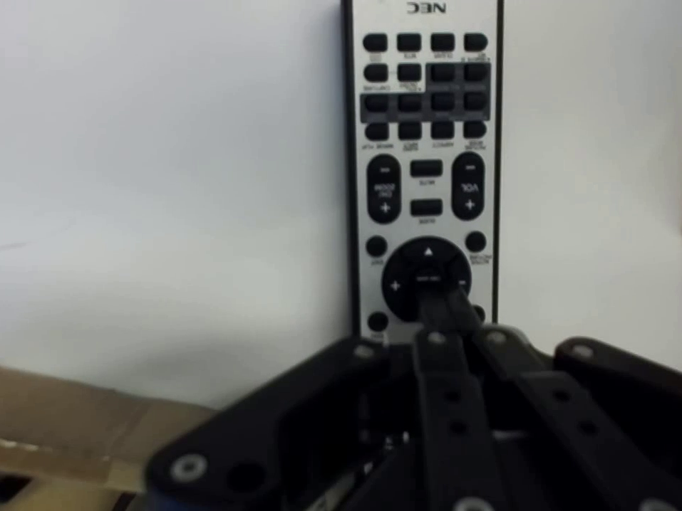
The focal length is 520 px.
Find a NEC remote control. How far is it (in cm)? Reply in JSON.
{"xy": [422, 45], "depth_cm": 16.2}
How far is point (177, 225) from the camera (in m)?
0.173
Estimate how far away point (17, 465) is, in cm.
13.1
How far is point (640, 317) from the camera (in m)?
0.205
